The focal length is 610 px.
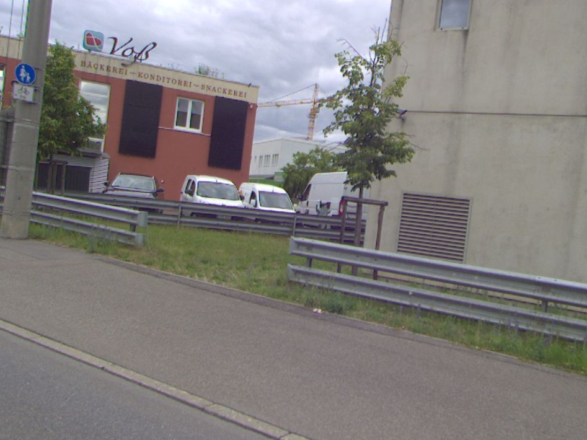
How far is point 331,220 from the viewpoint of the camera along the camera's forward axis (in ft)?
72.5

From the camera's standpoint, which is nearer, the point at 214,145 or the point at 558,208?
the point at 558,208

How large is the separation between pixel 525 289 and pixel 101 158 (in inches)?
1004

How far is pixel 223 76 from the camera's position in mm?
32890

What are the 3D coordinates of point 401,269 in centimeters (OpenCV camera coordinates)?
(165, 73, 924)

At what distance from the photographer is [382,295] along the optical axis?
9443mm

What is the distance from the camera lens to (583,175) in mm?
11554

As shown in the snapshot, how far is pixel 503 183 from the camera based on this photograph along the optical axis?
12429 mm

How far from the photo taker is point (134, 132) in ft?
99.3

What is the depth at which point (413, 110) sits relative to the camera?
44.7 feet

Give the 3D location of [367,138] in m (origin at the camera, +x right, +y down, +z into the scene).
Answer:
(1.39, -1.44, 11.22)

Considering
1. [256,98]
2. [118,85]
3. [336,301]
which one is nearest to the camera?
[336,301]

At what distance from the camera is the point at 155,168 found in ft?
101

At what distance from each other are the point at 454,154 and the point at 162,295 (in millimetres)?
7239

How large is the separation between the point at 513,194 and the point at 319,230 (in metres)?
10.4

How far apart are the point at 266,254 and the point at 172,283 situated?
238 inches

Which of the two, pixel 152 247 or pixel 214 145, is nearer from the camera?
pixel 152 247

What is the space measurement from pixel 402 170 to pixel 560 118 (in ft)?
11.5

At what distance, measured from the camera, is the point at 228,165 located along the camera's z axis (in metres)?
31.9

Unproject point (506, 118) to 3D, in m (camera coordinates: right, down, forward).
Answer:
(4.45, -2.02, 12.44)

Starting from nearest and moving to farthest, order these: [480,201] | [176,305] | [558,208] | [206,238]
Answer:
[176,305], [558,208], [480,201], [206,238]

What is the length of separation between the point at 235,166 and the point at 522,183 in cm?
2128

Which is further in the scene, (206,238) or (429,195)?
(206,238)
